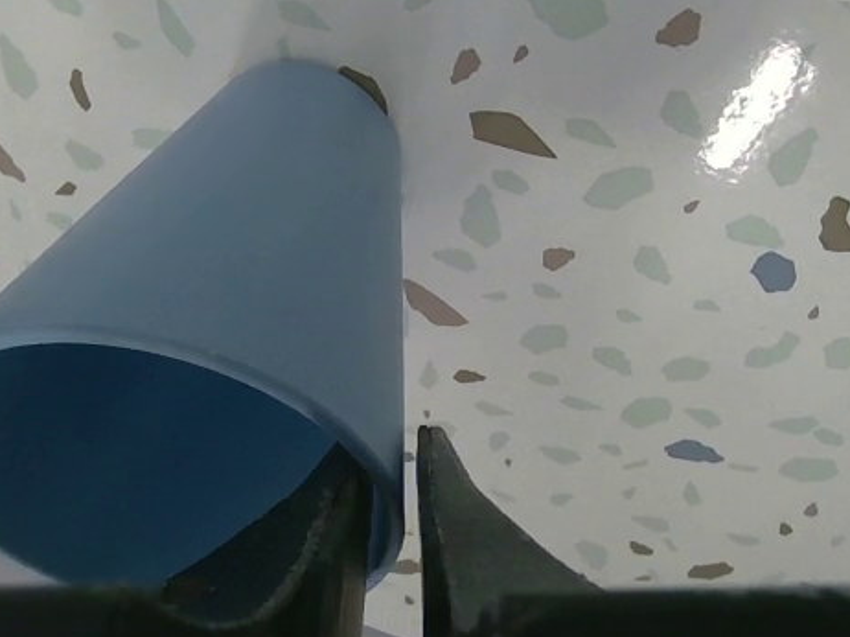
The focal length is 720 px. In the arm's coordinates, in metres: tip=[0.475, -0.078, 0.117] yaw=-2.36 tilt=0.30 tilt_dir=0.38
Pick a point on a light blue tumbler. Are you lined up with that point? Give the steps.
Light blue tumbler: at (157, 382)
Where the gripper would land: (495, 187)
Offset right in the picture ≈ -0.068 m
Offset up in the picture ≈ -0.016 m
Picture right, in the arm's axes = (cos(yaw), sin(yaw)) = (cos(-2.36), sin(-2.36)) = (-0.710, -0.704)
Picture up, in the arm's axes = (-sin(yaw), cos(yaw)) = (0.704, -0.710)
Move = offset right × picture right + offset up × picture up = -0.068 × (-0.710, -0.704) + (-0.016) × (0.704, -0.710) = (0.037, 0.059) m
Goal = tip + move = (0.475, -0.078) + (0.037, 0.059) = (0.512, -0.019) m
Length of the move = √(0.037² + 0.059²) = 0.070 m
Lined up (within 0.02 m)? 0.070 ≥ 0.02, so no
